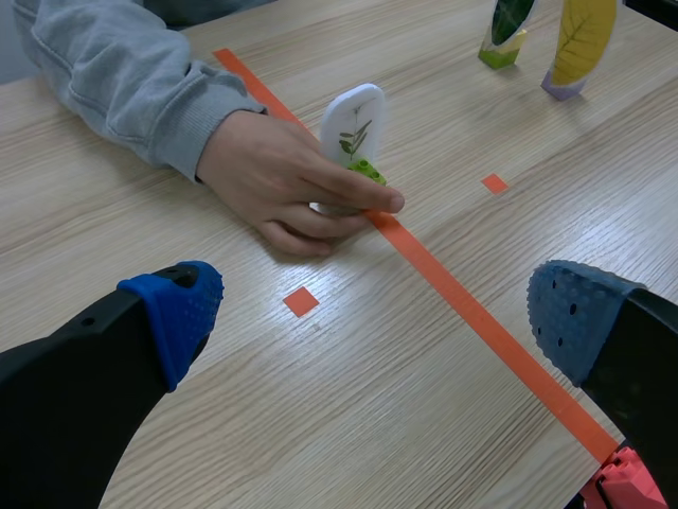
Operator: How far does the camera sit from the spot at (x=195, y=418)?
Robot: About 27.0 cm
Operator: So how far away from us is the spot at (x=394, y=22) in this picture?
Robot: About 52.0 cm
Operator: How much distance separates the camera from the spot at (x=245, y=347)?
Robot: About 29.6 cm
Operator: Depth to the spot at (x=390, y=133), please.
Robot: About 41.7 cm
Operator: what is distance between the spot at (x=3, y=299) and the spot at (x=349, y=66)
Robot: About 39.6 cm
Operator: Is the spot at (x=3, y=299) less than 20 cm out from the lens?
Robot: No
